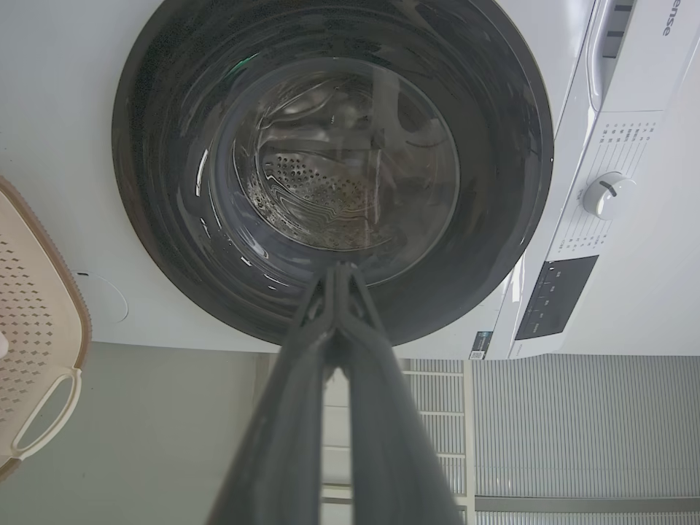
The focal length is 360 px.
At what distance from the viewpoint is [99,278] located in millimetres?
540

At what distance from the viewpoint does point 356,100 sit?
0.415 meters

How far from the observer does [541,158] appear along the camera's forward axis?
0.379 m

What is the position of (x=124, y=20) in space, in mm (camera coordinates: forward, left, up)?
(346, 234, 252)

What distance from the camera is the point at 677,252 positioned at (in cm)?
52.2

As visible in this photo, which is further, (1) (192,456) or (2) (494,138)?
(1) (192,456)

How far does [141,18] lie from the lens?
0.345 metres

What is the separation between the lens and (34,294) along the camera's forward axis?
0.445 m

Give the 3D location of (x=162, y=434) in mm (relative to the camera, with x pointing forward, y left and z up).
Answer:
(932, 497, -459)

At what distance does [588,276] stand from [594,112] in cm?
25.1

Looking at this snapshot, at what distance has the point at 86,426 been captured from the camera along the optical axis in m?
0.667

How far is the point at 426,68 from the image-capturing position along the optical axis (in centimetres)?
35.2

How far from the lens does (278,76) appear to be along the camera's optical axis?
38.5 cm

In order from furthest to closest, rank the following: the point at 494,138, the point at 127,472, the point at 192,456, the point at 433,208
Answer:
the point at 192,456 > the point at 127,472 > the point at 433,208 > the point at 494,138

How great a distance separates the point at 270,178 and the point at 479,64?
293mm

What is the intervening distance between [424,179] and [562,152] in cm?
16.0

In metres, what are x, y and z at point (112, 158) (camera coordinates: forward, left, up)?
(0.432, 0.299, 0.131)

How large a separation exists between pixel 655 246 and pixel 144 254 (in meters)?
0.748

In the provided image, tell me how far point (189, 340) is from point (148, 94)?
0.401 m

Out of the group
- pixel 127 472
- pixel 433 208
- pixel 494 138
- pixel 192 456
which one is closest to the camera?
pixel 494 138

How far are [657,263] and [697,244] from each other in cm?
6.0

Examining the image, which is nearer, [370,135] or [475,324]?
[370,135]

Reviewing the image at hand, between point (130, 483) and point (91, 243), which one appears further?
point (130, 483)
